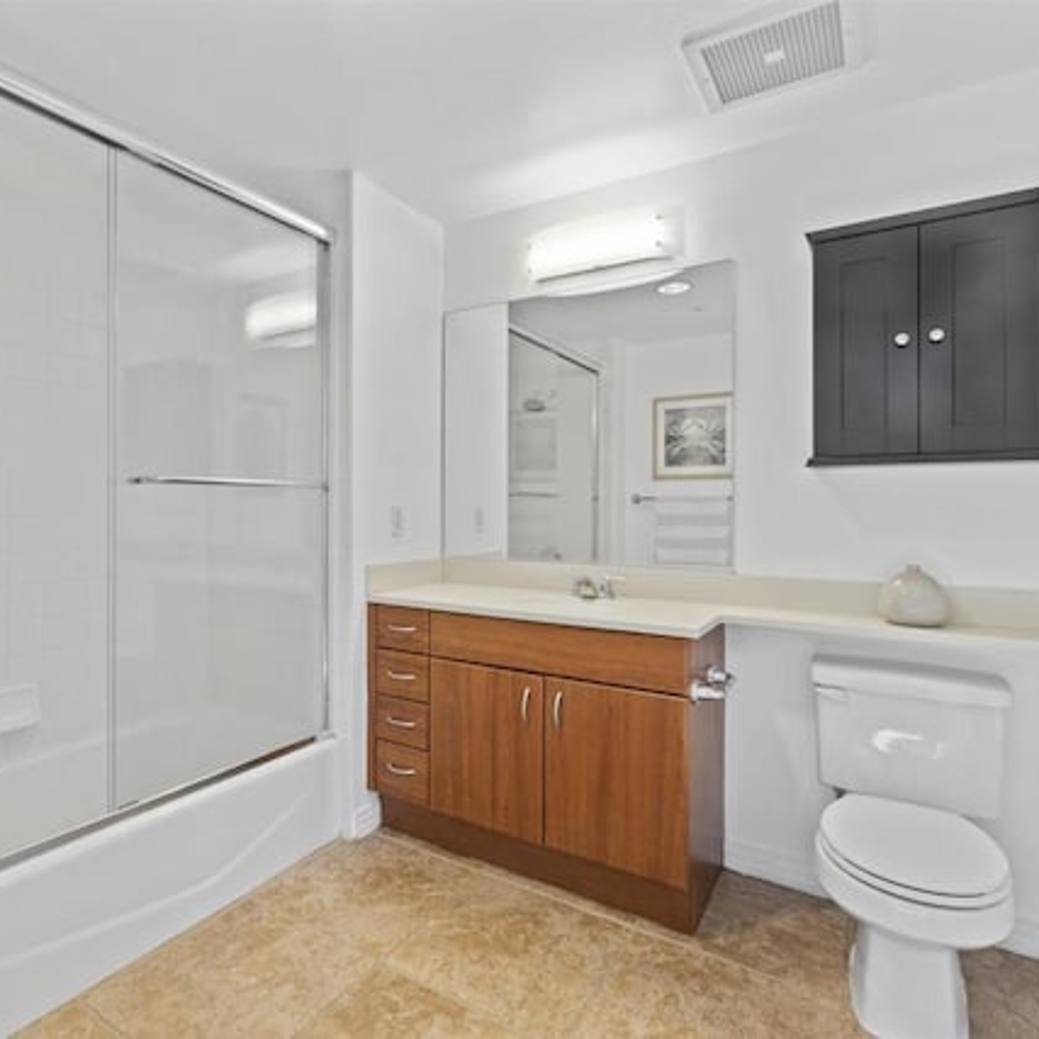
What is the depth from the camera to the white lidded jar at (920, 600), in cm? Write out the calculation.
Edge pixels: (880, 599), (950, 599)
Physical span across the line of sight ≈ 18.9 cm
Span in pixels = 950 - 880 = 70 px
Focal length ≈ 700 px
Depth = focal length × physical span / span in pixels = 700 × 18.9 / 70 = 189.0 cm
